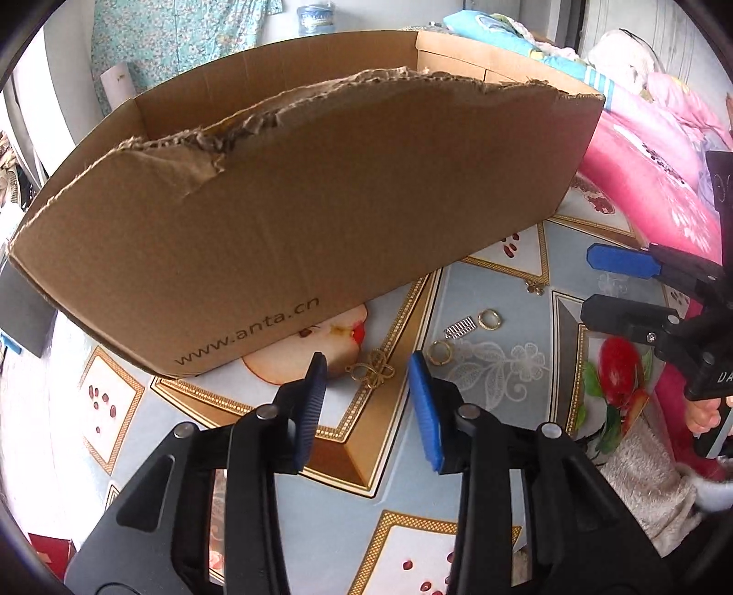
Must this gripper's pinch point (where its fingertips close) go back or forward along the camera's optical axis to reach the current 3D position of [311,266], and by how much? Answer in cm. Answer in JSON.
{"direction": "back", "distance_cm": 2.5}

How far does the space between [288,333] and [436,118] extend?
116 millimetres

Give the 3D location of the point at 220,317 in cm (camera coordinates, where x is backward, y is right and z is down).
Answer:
(-10.1, -5.9, 1.0)

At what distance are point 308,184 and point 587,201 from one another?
270 millimetres

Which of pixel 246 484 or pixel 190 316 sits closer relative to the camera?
pixel 246 484

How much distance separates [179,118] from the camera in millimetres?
178

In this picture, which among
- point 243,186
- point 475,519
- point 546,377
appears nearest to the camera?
point 475,519

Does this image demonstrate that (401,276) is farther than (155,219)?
Yes

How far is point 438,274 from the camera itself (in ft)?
0.526

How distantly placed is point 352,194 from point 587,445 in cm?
16.6

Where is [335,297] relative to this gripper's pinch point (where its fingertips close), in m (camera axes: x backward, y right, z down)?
(-0.001, -0.015, -0.032)

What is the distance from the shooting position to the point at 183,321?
0.301ft

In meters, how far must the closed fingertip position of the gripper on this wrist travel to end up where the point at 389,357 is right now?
0.011

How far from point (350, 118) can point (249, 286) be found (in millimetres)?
67

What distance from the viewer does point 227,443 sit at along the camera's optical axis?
6.5 centimetres

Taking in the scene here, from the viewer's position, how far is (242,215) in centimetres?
7.2

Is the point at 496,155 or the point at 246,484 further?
the point at 496,155

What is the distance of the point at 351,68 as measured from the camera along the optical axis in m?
0.221

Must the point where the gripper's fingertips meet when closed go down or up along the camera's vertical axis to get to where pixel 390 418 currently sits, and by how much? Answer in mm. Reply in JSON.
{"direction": "down", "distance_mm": 22}

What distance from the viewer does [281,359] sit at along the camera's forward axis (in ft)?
0.437

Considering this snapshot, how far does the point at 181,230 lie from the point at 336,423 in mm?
99

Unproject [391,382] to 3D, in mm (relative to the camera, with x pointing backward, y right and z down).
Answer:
(-127, 11, 42)

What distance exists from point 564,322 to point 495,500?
13.5cm

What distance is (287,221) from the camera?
0.272ft

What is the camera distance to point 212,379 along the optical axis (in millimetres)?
126

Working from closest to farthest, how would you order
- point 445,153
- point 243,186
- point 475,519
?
point 475,519
point 243,186
point 445,153

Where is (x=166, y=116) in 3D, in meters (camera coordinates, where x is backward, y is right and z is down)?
(-0.168, -0.184, -0.160)
